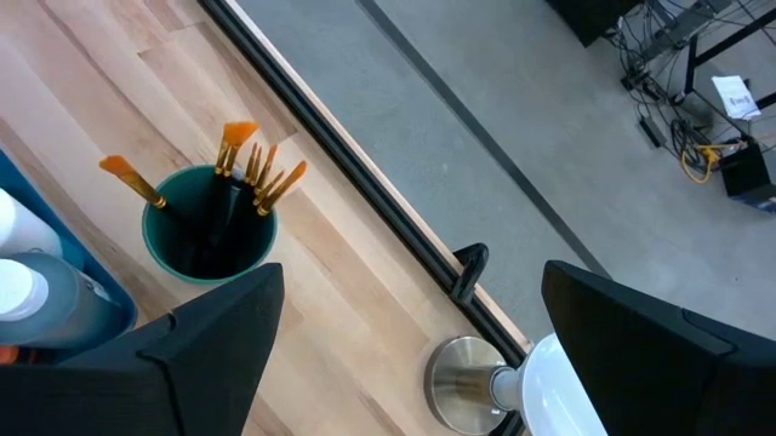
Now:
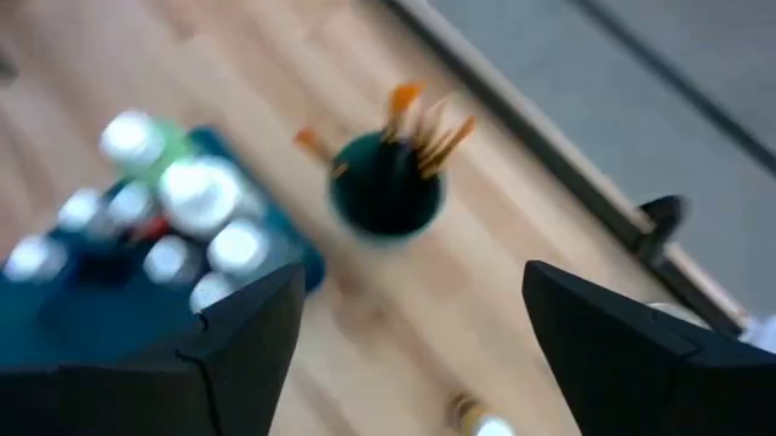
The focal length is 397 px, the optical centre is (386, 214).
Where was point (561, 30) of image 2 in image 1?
[402, 92]
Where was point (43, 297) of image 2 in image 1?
out of view
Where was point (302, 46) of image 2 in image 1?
[130, 60]
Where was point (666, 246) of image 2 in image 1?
[472, 287]
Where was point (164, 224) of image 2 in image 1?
out of view
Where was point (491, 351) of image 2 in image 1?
[319, 393]
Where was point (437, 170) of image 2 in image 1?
[269, 208]
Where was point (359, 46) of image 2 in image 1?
[199, 72]
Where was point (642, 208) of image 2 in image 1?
[454, 255]
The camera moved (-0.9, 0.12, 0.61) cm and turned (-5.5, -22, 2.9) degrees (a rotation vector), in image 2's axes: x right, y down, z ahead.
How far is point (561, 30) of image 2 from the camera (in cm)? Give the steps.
Same point in image 1: (402, 92)
Lens distortion: small
Without the rotation = (402, 92) rotated by (5.5, 22, -2.9) degrees = (561, 29)
Disparity in y = 29 − 30 = -1 px, too small to triangulate
Depth by eye ≈ 149.6 cm
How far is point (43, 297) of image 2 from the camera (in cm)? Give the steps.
Same point in image 1: out of view, so can't triangulate
Depth by eye ≈ 37.7 cm
